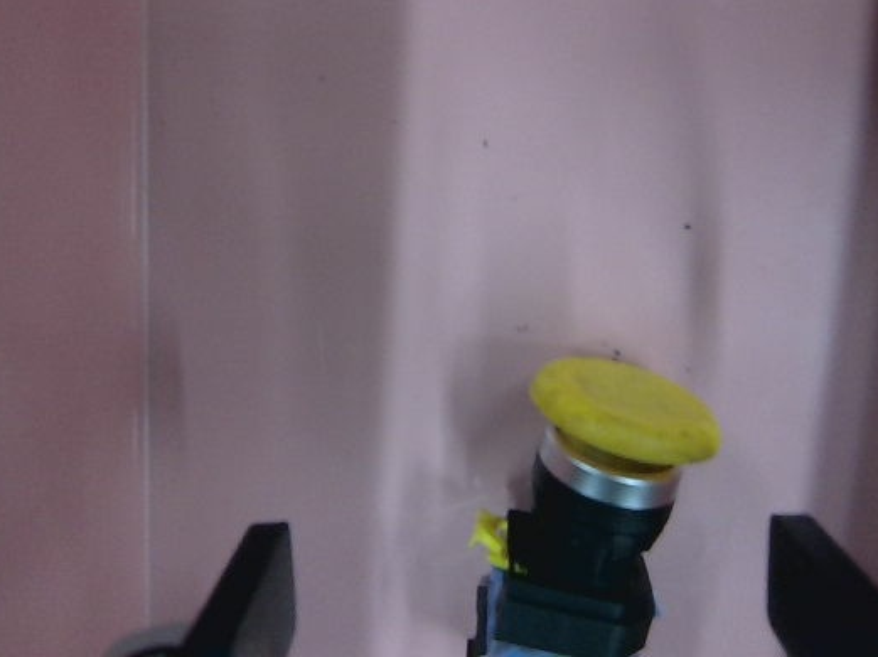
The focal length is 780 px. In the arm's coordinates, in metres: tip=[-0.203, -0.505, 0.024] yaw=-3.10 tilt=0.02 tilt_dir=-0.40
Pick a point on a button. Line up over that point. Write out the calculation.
Button: at (609, 506)
Going straight down, the gripper lands at: (524, 528)
Gap right in the image ≈ 0.016 m
Gap up in the image ≈ 0.010 m
Image right, in the arm's axes = (cos(yaw), sin(yaw)) = (cos(-3.10), sin(-3.10)) = (-0.999, -0.042)
Image up, in the arm's axes = (-sin(yaw), cos(yaw)) = (0.042, -0.999)
Move = gap right × image right + gap up × image up = 0.016 × (-0.999, -0.042) + 0.010 × (0.042, -0.999) = (-0.016, -0.011) m
Target = tip + move = (-0.203, -0.505) + (-0.016, -0.011) = (-0.219, -0.516) m
Length of the move = √((-0.016)² + (-0.011)²) = 0.019 m
Lined up to begin with (within 0.02 m)? 0.019 < 0.02, so yes
